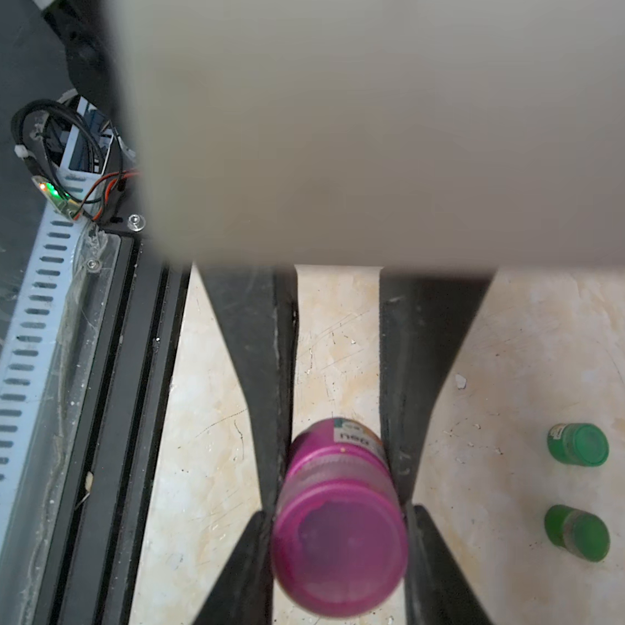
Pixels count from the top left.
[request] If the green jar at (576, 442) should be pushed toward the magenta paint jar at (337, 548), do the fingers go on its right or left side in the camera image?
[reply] right
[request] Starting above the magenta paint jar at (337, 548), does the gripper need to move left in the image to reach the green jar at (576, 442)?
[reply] no
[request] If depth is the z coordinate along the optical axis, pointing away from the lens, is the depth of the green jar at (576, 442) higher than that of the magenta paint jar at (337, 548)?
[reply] yes
